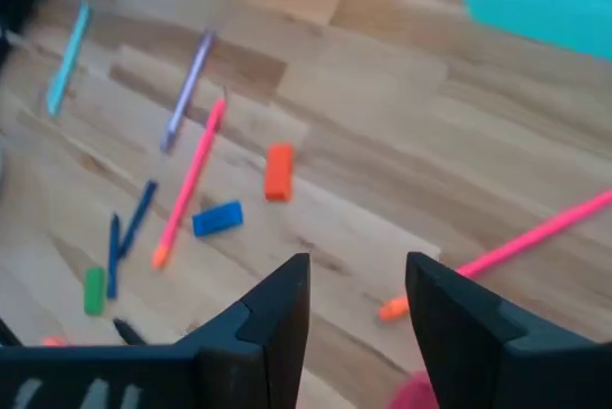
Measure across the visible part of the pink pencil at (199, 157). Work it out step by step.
Actual span ≈ 17.8 cm
Edges: (156, 267), (223, 97)
Span in the image = √((223 - 156)² + (267 - 97)²) = 183 px
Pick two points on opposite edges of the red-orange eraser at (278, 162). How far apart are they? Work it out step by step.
Actual span ≈ 5.0 cm
Edges: (277, 199), (280, 143)
Span in the image = √((280 - 277)² + (199 - 143)²) = 56 px
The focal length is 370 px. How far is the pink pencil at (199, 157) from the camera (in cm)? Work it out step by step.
Depth = focal length · actual span / span in the image = 370 · 17.8 / 183 = 36.0 cm
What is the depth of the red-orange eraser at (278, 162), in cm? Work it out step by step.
Depth = focal length · actual span / span in the image = 370 · 5.0 / 56 = 33.0 cm
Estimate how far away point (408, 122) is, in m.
0.288
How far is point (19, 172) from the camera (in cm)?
47.1
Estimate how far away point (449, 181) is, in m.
0.270
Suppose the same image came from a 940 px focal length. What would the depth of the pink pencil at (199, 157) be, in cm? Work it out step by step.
Depth = focal length · actual span / span in the image = 940 · 17.8 / 183 = 91.4 cm
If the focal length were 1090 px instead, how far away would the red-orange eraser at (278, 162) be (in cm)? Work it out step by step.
Depth = focal length · actual span / span in the image = 1090 · 5.0 / 56 = 97.3 cm
